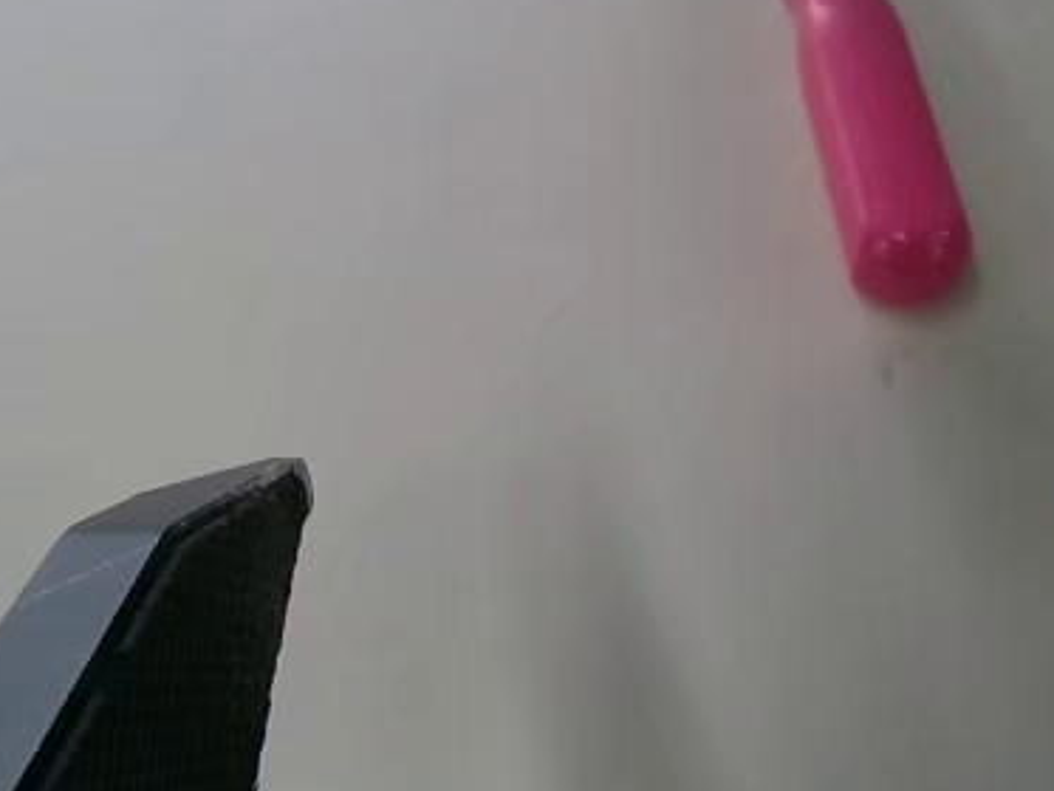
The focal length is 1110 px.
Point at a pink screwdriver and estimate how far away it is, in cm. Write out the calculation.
Pixel: (871, 103)
Endpoints: (794, 33), (895, 6)
Size in the image = sqrt((895 - 794)**2 + (33 - 6)**2) = 105 px
Physical size ~ 1.9 cm
Distance from the camera = focal length * physical size / size in the image = 1110 * 1.9 / 105 = 20.1 cm
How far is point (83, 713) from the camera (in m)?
0.060
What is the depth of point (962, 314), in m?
0.187
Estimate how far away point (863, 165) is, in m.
0.186
